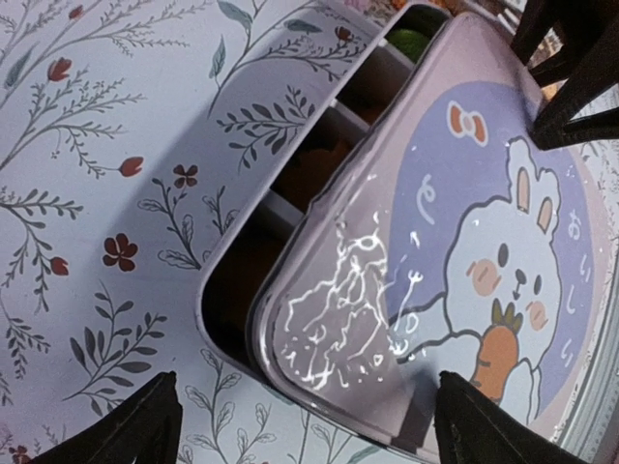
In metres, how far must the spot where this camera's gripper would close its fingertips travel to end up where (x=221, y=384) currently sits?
0.059

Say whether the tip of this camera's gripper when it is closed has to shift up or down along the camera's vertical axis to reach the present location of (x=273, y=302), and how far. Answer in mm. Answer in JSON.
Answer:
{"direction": "up", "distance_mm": 34}

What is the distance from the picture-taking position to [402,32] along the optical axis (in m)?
0.143

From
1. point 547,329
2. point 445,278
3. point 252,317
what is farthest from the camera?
point 547,329

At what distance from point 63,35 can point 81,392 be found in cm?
18.5

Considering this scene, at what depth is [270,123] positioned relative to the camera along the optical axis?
15.7cm

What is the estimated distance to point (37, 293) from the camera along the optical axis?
113mm

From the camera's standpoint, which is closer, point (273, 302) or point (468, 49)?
point (273, 302)

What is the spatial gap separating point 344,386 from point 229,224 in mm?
89

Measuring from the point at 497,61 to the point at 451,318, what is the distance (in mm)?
120

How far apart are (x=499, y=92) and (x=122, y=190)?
0.175 meters

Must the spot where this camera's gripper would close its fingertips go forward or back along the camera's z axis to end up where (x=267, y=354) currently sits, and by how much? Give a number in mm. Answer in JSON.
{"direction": "back", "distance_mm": 18}

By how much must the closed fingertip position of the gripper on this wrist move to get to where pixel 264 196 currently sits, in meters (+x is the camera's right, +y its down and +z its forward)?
(-0.013, -0.061, 0.003)

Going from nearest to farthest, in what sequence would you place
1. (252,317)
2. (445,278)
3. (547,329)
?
1. (252,317)
2. (445,278)
3. (547,329)

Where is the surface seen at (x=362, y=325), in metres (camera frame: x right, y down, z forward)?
(0.015, 0.026, 0.085)

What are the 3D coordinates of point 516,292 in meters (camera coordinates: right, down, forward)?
(0.086, 0.026, 0.114)

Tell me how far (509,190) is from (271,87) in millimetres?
124

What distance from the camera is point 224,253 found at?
0.091 metres

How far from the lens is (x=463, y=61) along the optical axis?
0.114 m

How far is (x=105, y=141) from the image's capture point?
131mm

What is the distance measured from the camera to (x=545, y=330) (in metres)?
0.121

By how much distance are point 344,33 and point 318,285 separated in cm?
16.7

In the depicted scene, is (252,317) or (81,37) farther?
(81,37)

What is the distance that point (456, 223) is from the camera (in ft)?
0.338

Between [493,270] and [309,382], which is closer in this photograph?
[309,382]

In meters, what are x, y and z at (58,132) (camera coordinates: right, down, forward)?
(-0.120, -0.046, 0.124)

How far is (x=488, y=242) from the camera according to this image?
0.109 m
